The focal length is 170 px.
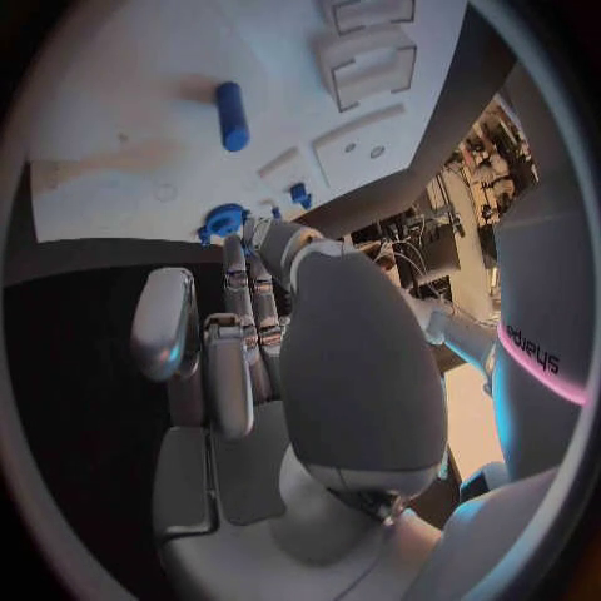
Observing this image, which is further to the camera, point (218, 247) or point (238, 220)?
point (218, 247)

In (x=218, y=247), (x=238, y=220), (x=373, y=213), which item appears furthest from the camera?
(x=373, y=213)

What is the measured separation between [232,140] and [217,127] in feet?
0.191

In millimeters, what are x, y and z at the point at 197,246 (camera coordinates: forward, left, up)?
(297, 199, 85)

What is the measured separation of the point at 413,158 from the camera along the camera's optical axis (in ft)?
0.713

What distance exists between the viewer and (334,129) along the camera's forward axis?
0.460 feet

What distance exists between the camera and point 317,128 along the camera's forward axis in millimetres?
134

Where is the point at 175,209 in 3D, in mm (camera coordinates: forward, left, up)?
(160, 145, 86)

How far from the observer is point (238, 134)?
6.9 centimetres

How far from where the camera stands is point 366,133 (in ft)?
0.473

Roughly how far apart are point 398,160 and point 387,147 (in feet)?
0.208

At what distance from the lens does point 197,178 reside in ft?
0.451

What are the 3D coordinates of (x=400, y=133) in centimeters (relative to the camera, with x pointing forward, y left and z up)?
(15.3, -13.4, 17.2)

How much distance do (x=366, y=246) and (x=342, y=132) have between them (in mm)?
1481

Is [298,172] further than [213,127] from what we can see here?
Yes

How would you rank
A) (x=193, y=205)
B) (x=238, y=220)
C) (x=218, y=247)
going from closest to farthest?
(x=193, y=205) < (x=238, y=220) < (x=218, y=247)

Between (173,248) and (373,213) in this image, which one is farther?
(373,213)

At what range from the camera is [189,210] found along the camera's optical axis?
17.6cm

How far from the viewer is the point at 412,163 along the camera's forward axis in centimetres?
23.2

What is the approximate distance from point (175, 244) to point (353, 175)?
0.321 m

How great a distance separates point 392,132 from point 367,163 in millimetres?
59

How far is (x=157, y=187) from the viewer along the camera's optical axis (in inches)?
4.57

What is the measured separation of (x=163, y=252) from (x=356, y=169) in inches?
13.64
